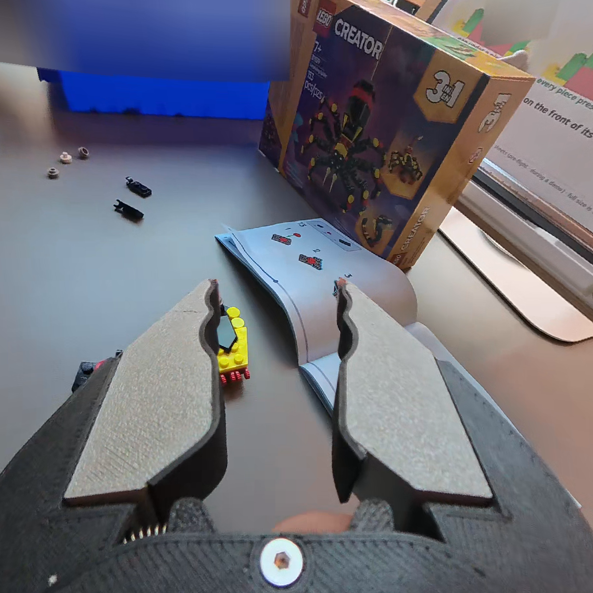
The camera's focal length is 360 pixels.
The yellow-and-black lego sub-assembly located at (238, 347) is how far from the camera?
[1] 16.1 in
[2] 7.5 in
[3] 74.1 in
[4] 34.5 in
2
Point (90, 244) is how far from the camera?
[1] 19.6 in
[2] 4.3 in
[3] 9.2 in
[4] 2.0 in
3
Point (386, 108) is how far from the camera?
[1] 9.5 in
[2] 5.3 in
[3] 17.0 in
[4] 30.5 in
1
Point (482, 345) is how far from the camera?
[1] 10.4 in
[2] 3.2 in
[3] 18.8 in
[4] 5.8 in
1
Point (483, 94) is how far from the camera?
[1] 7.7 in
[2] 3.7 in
1
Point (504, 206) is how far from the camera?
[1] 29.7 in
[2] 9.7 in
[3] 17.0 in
2
